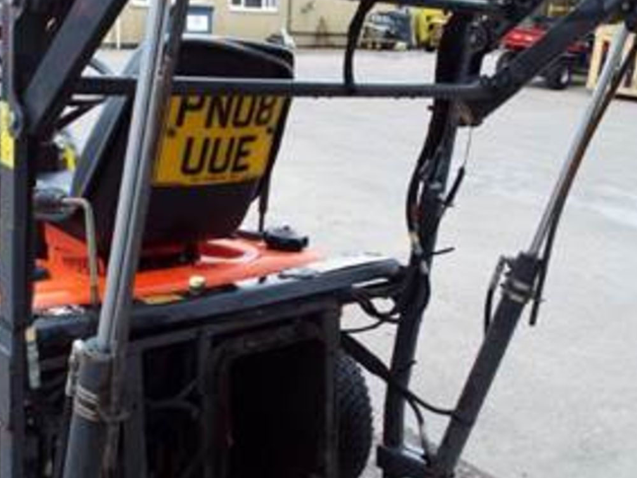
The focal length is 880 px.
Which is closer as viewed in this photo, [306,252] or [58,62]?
[58,62]

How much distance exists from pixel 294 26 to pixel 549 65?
27.4 metres

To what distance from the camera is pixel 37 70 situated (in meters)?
1.64

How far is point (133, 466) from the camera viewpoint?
6.33ft

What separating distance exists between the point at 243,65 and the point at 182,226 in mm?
449

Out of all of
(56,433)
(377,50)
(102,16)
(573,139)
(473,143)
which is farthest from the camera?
(377,50)

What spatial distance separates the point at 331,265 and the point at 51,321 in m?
0.82

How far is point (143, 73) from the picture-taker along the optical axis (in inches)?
56.1

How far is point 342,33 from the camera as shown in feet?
95.7

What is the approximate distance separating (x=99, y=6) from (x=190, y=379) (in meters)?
1.01

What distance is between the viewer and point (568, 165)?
217 centimetres

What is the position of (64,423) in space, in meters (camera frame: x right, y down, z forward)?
(-0.53, 0.39, 1.82)

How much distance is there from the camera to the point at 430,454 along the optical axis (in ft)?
8.11

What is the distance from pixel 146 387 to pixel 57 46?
0.94m

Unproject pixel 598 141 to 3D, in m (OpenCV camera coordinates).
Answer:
(3.32, -1.15, 10.74)

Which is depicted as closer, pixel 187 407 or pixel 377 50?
pixel 187 407

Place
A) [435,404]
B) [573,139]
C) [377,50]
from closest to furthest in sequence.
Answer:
1. [573,139]
2. [435,404]
3. [377,50]

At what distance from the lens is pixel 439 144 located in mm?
2447

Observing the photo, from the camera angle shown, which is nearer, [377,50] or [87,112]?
[87,112]

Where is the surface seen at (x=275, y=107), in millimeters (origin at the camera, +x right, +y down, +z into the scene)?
(-106, -320, 2168)

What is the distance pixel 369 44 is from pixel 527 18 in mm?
24544

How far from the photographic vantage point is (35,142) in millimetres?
1680

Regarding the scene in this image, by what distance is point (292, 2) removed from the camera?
94.4 ft
